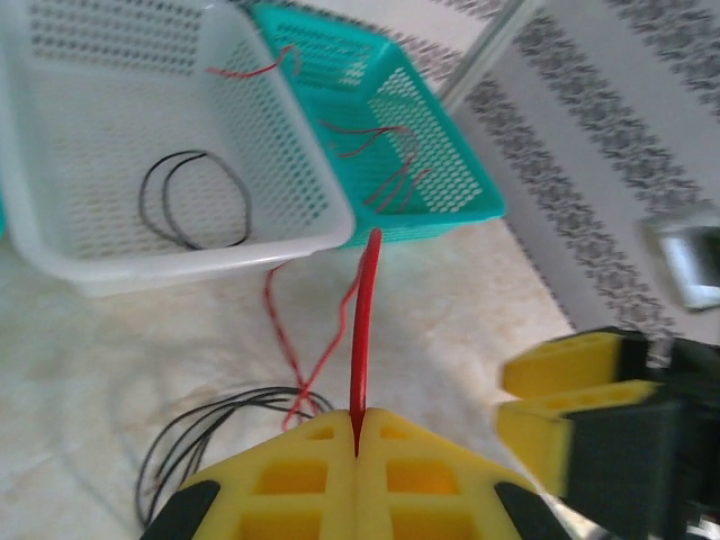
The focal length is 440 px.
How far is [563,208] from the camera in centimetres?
76.4

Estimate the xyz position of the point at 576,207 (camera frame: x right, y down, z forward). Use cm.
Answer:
(37.9, -11.2, 74.5)

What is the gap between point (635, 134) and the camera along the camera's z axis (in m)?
0.664

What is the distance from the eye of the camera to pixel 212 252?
326 millimetres

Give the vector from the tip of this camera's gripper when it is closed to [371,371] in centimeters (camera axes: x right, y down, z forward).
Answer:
(2.0, 7.0, 37.8)

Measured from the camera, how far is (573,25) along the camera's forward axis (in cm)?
71.2

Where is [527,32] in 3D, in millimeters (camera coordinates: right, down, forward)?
(307, -426, 772)

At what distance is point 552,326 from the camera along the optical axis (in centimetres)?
68.1

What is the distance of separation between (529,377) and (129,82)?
52.1 centimetres

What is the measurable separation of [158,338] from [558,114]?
2.353 feet

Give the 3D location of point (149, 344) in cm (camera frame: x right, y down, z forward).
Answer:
(-17.2, 6.0, 37.3)

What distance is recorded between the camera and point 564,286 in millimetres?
777

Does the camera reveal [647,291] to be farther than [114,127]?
Yes

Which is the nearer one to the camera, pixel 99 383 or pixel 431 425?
pixel 99 383

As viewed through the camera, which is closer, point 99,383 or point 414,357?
point 99,383

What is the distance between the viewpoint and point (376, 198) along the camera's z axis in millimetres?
623

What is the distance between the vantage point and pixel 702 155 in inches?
23.77

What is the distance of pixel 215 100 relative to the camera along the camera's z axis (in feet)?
1.785

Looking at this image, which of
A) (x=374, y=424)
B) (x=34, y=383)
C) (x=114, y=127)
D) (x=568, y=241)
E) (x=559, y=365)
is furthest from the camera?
(x=568, y=241)

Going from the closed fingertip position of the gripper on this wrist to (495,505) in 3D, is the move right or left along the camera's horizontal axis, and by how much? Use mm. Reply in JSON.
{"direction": "right", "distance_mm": 18}

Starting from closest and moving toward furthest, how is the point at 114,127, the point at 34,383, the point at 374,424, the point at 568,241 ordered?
the point at 374,424
the point at 34,383
the point at 114,127
the point at 568,241

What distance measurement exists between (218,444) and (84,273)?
0.568ft

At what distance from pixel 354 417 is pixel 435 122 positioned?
627mm

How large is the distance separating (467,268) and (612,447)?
50.4 cm

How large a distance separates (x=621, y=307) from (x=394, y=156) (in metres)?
0.439

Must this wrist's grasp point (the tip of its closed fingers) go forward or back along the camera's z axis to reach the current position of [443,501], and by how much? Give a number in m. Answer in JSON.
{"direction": "back", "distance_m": 0.034}

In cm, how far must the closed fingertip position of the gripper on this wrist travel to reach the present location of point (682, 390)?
13.5
